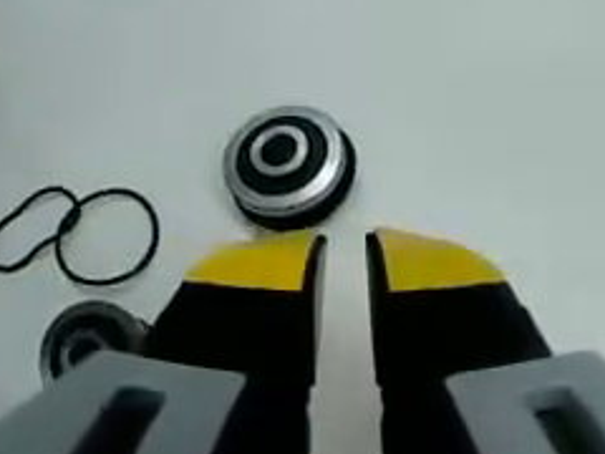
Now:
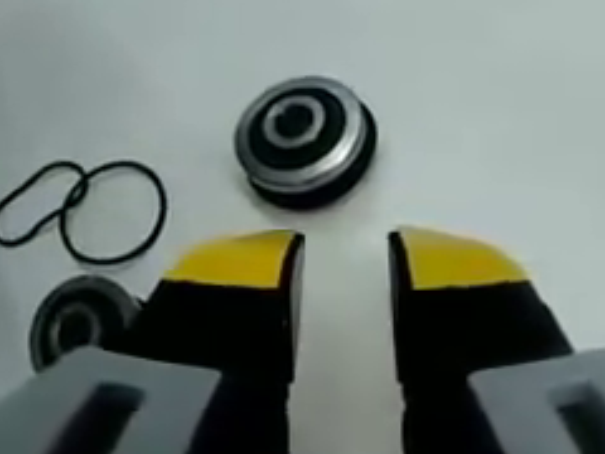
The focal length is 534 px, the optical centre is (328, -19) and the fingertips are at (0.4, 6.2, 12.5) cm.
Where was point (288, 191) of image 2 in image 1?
[276, 215]
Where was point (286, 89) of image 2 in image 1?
[268, 118]
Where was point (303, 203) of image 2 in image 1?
[290, 225]
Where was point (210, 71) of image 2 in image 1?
[189, 96]
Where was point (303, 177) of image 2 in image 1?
[290, 202]
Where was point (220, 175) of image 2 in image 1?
[210, 200]
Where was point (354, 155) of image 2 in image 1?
[336, 180]
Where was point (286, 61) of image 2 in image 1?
[264, 87]
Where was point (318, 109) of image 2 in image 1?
[301, 138]
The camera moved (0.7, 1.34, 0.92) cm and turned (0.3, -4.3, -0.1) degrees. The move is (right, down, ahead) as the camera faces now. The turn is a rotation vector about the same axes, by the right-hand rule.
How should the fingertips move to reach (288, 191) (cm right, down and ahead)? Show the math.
In image 1: (276, 215)
Lens distortion: too large to triangulate
Estimated depth ≈ 14.5 cm
Right of the camera ≈ -1.2 cm
Down from the camera ≈ 6.0 cm
From the fingertips = (right, down, depth) − fingertips = (-1.2, 6.0, 14.5) − (0.4, 6.2, 12.5) = (-1.6, -0.2, 2.0) cm
Is that point where the fingertips would close? no
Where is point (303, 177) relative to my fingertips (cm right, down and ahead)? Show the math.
In image 1: (290, 202)
Lens distortion: too large to triangulate
Estimated depth ≈ 14.4 cm
Right of the camera ≈ -0.7 cm
Down from the camera ≈ 5.5 cm
From the fingertips = (right, down, depth) − fingertips = (-0.7, 5.5, 14.4) − (0.4, 6.2, 12.5) = (-1.1, -0.7, 1.9) cm
Is that point where the fingertips would close? no
